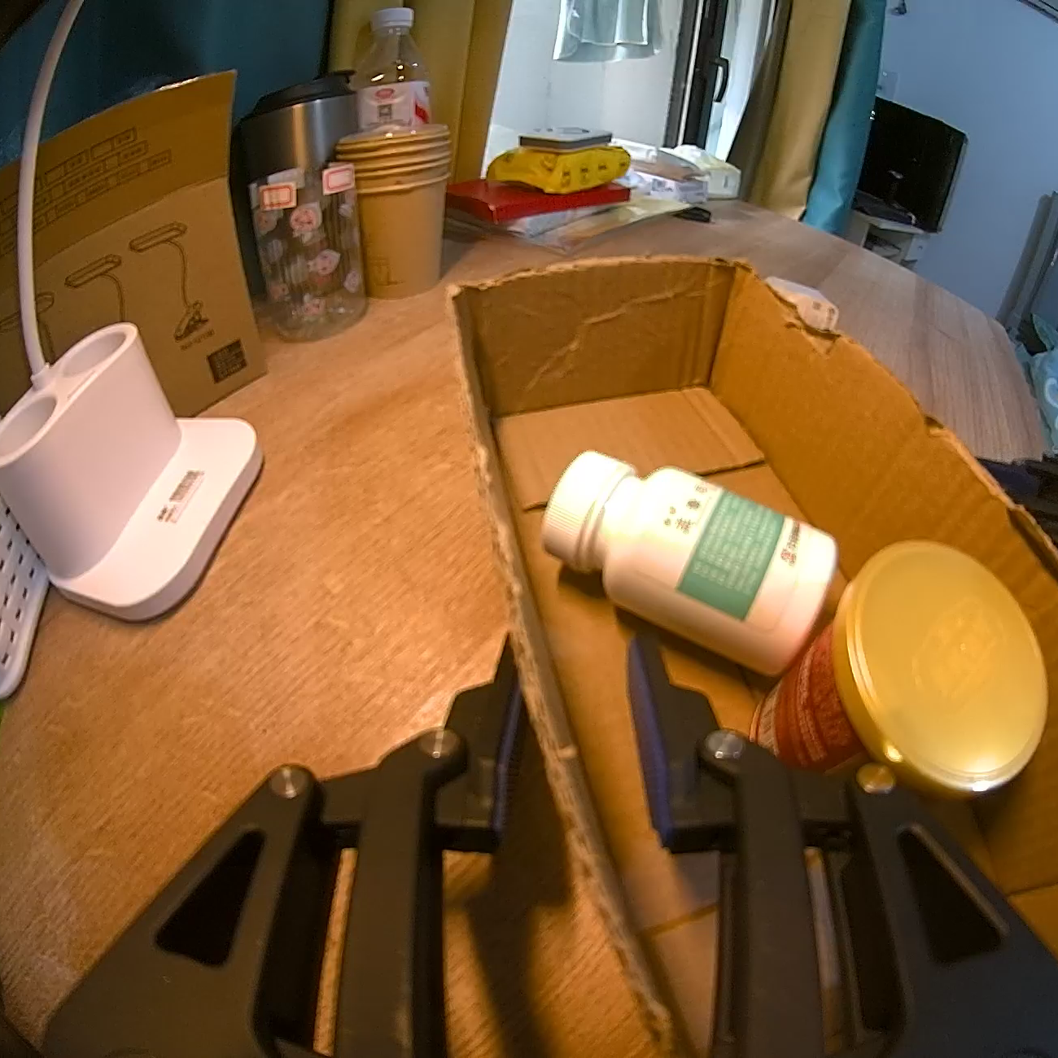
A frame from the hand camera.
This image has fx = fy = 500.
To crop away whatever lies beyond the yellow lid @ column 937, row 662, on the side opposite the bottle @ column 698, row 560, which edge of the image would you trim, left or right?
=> right
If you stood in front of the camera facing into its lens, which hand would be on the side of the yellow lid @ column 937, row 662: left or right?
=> left
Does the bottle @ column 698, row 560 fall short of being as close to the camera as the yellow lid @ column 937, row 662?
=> yes
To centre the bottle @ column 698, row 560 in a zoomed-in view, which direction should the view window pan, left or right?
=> right
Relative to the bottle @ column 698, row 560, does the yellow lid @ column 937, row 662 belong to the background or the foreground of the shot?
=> the foreground
